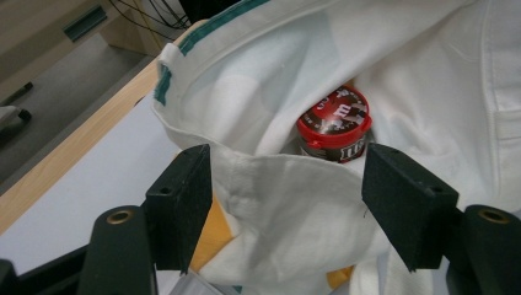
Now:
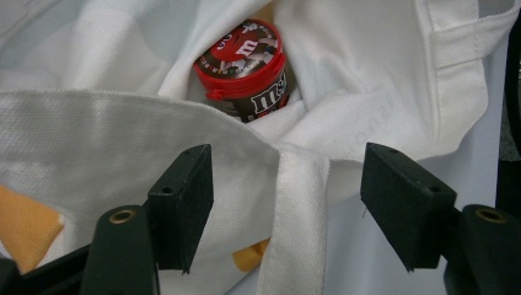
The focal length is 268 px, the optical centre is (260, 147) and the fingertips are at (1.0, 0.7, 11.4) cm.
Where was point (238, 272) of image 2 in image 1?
[327, 289]
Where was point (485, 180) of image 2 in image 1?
out of view
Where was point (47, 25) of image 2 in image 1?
[197, 84]
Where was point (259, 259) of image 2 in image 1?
[344, 280]
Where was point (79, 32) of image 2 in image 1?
[217, 90]
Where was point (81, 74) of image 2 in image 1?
[220, 122]
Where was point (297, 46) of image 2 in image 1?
[375, 107]
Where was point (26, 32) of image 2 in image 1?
[188, 91]
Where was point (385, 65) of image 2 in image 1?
[452, 131]
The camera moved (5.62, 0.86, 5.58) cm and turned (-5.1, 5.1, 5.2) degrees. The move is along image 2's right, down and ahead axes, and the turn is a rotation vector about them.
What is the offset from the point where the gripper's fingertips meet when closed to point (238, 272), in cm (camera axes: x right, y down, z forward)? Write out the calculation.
Match in image 1: (327, 289)
Lens distortion: small
Without the rotation = (327, 289) rotated by (5.1, -5.1, -5.2) degrees = (311, 252)
Disparity in x = 311 − 238 = 73 px
Pixels from centre = 311 − 260 = 51 px
Depth = (focal length × move right − pixels from centre × move ahead) / disparity = (268 × 5.62 − 51 × 5.58) / 73 = (1506.16 − 284.58) / 73 = 1221.58 / 73 = 16.7 cm
Right of the camera = (x − centre x) × depth / focal length = (238 − 260) × 16.7 / 268 = -1.4 cm
Down from the camera = (y − centre y) × depth / focal length = (272 − 147) × 16.7 / 268 = 7.8 cm
From the fingertips = (right, down, depth) − fingertips = (-1.4, 7.8, 16.7) − (1.0, 0.7, 11.4) = (-2.4, 7.1, 5.3) cm
Between the fingers? no
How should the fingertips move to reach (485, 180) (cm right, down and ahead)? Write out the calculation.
Match in image 1: out of view, so can't triangulate
Estimated depth ≈ 18.5 cm
Right of the camera ≈ 15.7 cm
Down from the camera ≈ 2.3 cm
From the fingertips = (right, down, depth) − fingertips = (15.7, 2.3, 18.5) − (1.0, 0.7, 11.4) = (14.7, 1.6, 7.1) cm
Between the fingers? no
